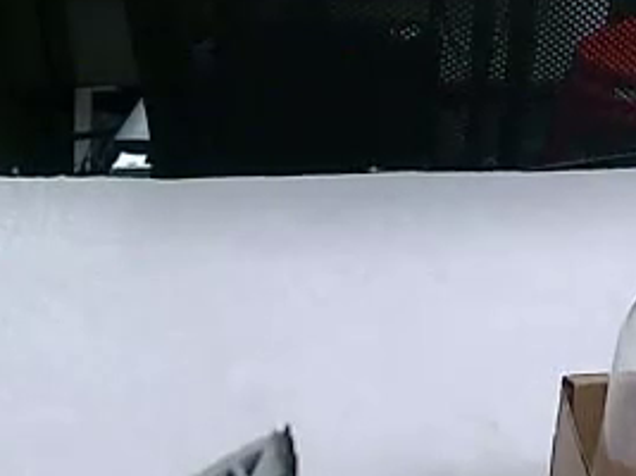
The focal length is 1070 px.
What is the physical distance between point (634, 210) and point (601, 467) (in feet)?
0.739

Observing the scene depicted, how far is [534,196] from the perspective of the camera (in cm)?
49.2

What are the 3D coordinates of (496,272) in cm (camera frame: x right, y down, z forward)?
(7.3, 1.4, 43.8)

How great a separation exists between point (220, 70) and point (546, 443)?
1.333 ft

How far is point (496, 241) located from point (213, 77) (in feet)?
0.970

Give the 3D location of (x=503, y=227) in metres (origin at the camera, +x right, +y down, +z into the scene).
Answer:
(0.082, -0.005, 0.470)

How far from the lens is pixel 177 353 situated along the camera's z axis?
1.300 ft

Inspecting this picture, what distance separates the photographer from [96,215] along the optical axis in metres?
0.483

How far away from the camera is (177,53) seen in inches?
27.18

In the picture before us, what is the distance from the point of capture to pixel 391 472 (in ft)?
1.120

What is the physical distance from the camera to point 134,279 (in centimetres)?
43.9

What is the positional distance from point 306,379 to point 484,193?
156 millimetres

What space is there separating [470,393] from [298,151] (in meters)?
0.377

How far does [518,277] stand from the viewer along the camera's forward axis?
43.4cm

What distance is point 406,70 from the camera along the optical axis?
0.681 meters

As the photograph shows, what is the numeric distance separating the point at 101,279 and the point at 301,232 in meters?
0.087

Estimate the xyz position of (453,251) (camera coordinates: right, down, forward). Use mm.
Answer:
(58, 6, 453)

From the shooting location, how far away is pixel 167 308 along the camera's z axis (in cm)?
42.1
